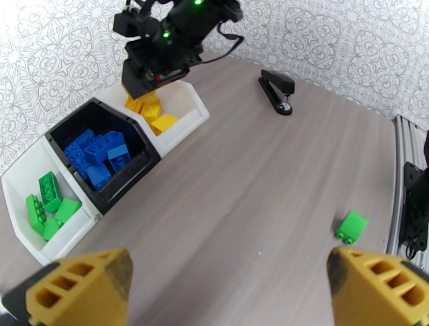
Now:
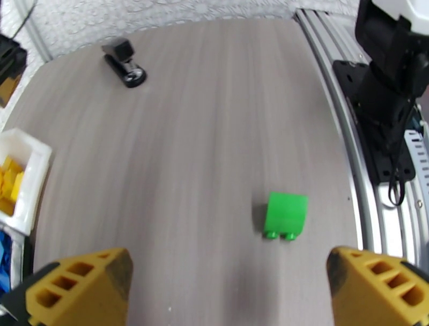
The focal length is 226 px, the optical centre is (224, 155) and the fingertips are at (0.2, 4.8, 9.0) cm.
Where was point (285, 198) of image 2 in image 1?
[356, 216]
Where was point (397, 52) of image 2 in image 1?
out of view
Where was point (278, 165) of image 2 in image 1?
[354, 203]
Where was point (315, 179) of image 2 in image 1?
[370, 221]
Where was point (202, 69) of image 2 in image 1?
[329, 129]
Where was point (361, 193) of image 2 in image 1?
[391, 243]
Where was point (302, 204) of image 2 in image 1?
[362, 223]
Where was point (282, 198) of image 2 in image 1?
[355, 215]
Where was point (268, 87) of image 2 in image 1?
[363, 159]
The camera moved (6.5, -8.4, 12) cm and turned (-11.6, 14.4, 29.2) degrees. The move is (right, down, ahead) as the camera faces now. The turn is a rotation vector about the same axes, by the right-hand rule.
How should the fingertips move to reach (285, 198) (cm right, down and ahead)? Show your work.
Same point in image 1: (356, 216)
Lens distortion: small
Without the rotation = (356, 216) rotated by (11.6, -14.4, -29.2) degrees = (290, 116)
Parallax in y = 116 - 198 = -82 px
Pixels from centre = 116 - 155 = -39 px
Depth = (focal length · move down - pixels from centre · move ahead) / parallax = (226 · (-8.4) - (-39) · 12) / (-82) = (-1898.4 - (-468)) / (-82) = -1430.4 / (-82) = 17.4 cm
Right of the camera ≈ 4.9 cm
Down from the camera ≈ 3.4 cm
Offset = (right, down, depth) - fingertips = (4.9, 3.4, 17.4) - (0.2, 4.8, 9.0) = (4.7, -1.4, 8.4) cm
Between the fingers? no
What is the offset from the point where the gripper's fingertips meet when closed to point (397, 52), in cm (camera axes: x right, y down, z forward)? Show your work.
Same point in image 1: out of view, so can't triangulate
Depth ≈ 12.7 cm
Right of the camera ≈ 14.7 cm
Down from the camera ≈ -8.7 cm
Offset = (right, down, depth) - fingertips = (14.7, -8.7, 12.7) - (0.2, 4.8, 9.0) = (14.5, -13.5, 3.7) cm
Between the fingers? no
